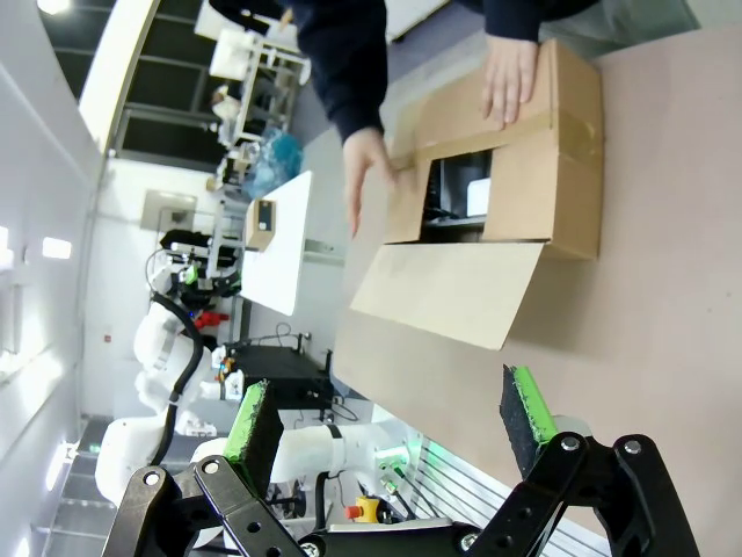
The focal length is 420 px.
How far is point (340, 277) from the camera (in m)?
3.139
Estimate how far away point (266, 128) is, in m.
4.313
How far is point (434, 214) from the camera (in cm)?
63.2
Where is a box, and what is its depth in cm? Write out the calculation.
Position in the image: (261, 211)
Edge pixels: (260, 200), (260, 251)
Apparent size = 251 - 200 = 51 px
Actual size: about 25.8 cm
Distance from the camera = focal length * actual size / apparent size = 420 * 25.8 / 51 = 212.5 cm
